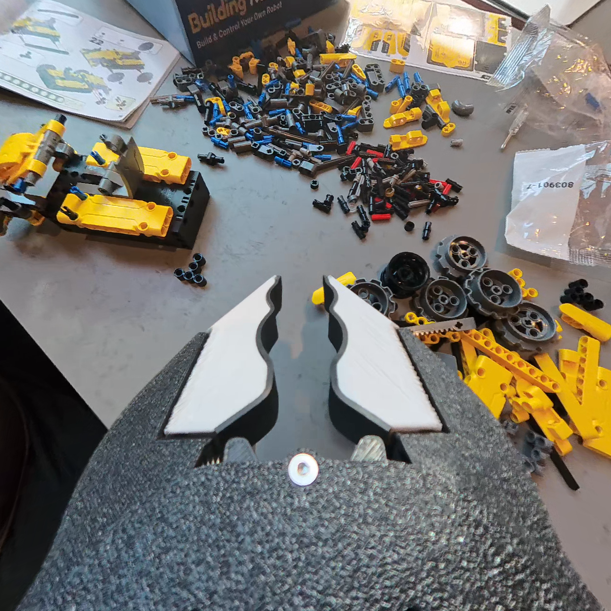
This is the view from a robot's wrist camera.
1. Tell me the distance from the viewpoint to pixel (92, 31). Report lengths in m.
0.275
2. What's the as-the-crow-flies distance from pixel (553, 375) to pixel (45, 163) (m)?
0.361
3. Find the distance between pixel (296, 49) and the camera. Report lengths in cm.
27.8
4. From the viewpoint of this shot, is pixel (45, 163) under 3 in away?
No.
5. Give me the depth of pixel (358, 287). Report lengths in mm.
186
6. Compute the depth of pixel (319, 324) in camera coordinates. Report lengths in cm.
19.3
